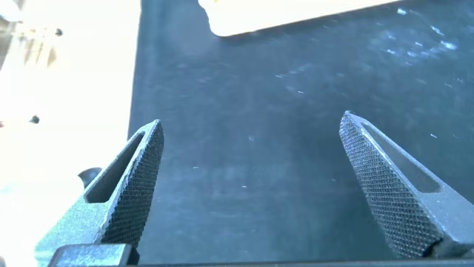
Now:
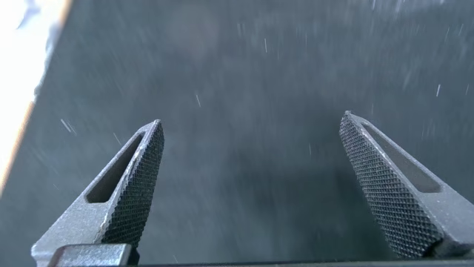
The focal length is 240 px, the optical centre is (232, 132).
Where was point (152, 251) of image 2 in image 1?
[231, 247]
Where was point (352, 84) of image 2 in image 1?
hidden
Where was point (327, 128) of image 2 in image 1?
[347, 168]
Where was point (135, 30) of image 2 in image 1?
[199, 79]
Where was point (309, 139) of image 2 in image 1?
[334, 176]
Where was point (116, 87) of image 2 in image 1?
[191, 129]
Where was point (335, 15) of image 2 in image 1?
[358, 72]
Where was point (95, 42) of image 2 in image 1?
[169, 89]
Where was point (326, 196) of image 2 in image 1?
[345, 217]
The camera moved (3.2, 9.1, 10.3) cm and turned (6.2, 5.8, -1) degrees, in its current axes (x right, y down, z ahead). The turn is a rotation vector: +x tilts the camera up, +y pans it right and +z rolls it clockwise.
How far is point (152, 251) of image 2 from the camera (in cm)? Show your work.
In image 1: (231, 247)
Lens distortion: small
Without the rotation = (231, 247) rotated by (-6.2, -5.8, 1) degrees = (203, 281)
Disparity in x = 203 - 152 = 51 px
Pixels from centre = 203 - 232 = -29 px
Depth = (focal length * move right - pixels from centre * move ahead) / disparity = (240 * 3.2 - (-29) * 10.3) / 51 = (768 - (-298.7)) / 51 = 1066.7 / 51 = 20.9 cm
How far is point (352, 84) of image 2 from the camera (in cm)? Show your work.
In image 1: hidden, so can't triangulate
Depth by eye ≈ 24.2 cm
